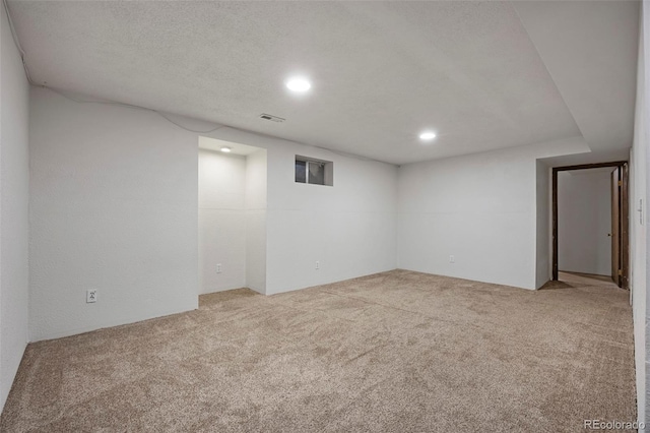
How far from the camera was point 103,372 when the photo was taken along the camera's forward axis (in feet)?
7.16

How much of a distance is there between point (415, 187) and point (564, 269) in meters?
3.75

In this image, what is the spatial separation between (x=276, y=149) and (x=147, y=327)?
9.03 feet

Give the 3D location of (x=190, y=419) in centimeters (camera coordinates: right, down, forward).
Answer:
(-74, 112, 169)

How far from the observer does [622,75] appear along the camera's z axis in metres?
2.09

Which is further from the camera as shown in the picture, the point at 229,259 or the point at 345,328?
the point at 229,259

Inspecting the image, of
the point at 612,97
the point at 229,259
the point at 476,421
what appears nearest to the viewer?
the point at 476,421

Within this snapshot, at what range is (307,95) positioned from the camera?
2928 mm

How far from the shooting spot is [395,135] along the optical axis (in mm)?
4312

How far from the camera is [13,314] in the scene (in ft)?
6.89

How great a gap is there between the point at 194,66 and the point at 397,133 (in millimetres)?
2718

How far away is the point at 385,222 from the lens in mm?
6348

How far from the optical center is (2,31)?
1699mm

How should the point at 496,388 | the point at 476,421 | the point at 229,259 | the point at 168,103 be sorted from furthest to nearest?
the point at 229,259 → the point at 168,103 → the point at 496,388 → the point at 476,421

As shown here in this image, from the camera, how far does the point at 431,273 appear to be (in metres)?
6.04

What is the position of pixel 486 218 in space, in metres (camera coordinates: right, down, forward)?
(2.82, 0.03, 5.33)

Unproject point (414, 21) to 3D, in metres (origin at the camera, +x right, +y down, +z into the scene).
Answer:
(0.53, -1.15, 1.82)

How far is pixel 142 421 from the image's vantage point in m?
1.67

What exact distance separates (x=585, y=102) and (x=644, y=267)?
183 cm

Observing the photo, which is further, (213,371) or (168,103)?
(168,103)

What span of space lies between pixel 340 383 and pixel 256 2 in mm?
2372

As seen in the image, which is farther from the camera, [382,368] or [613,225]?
[613,225]

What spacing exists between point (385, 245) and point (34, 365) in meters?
5.35
